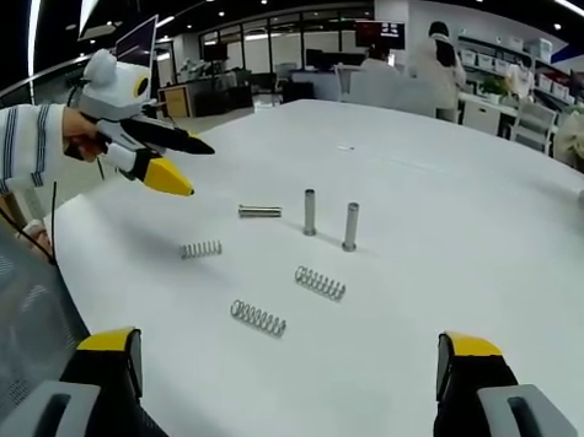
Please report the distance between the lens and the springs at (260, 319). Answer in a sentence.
The springs at (260, 319) sits 22.2 centimetres from the camera.

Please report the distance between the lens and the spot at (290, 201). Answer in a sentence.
The spot at (290, 201) sits 39.2 centimetres from the camera.

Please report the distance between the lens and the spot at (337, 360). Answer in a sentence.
The spot at (337, 360) sits 18.7 centimetres from the camera.

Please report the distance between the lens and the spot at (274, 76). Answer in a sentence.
The spot at (274, 76) sits 478.9 centimetres from the camera.

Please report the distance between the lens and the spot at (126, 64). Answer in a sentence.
The spot at (126, 64) sits 20.4 centimetres from the camera.

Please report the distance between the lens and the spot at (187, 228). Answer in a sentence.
The spot at (187, 228) sits 34.3 centimetres from the camera.

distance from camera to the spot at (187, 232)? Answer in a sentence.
The spot at (187, 232) is at a depth of 33.7 centimetres.

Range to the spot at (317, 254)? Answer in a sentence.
The depth of the spot at (317, 254) is 29.4 centimetres.

